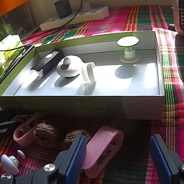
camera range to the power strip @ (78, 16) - 18 in.
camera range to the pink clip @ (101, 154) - 5 in.
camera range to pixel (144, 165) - 5 in.
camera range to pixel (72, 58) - 10 in.
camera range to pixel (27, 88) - 10 in.
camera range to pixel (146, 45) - 9 in.
